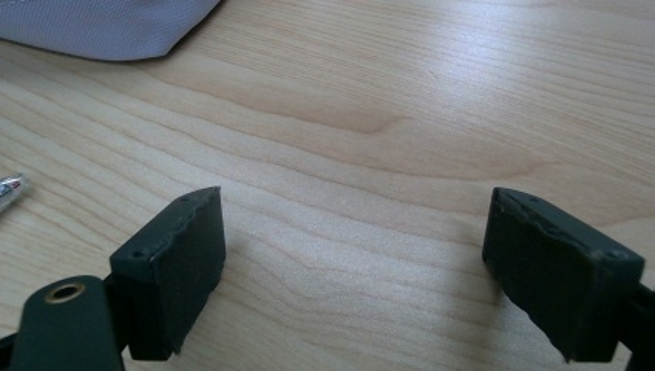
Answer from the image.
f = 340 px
Q: Estimate how far from the lens point (396, 164) is.
Options: 118 mm | 249 mm | 1108 mm | 526 mm
A: 118 mm
Q: What's nearer the camera in this picture, point (108, 70) or point (155, 200)?
Options: point (108, 70) | point (155, 200)
A: point (155, 200)
Q: Estimate the distance that separates point (459, 59) and point (396, 164).
Options: 63 mm | 106 mm
A: 63 mm
Q: Compare the depth of point (459, 59) and point (502, 138); which is closer to the camera?
Options: point (459, 59) | point (502, 138)
A: point (502, 138)
Q: How far off is point (76, 81) from whoever took this picture?
Options: 451 mm | 138 mm | 249 mm
A: 138 mm
Q: From where this photo was taken, how far away is point (159, 99)?
Options: 61 mm | 133 mm
A: 133 mm
